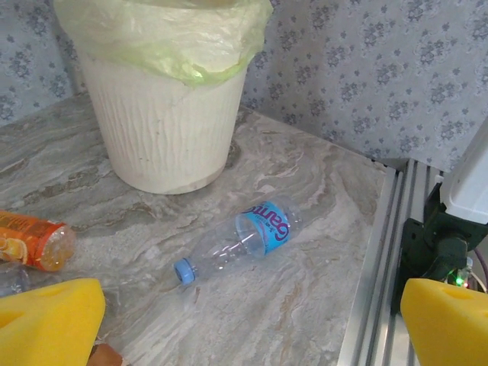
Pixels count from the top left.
Q: If the arm reached for the image centre instead of the orange NFC bottle located at [34, 242], which way would it need to shift to reach the orange NFC bottle located at [34, 242], right or left?
A: left
Q: If this photo were printed on thin paper and viewed through the back against a light, would the blue-capped bottle located at [249, 235] appear to the right or left of the orange NFC bottle located at [34, 242]?
A: left
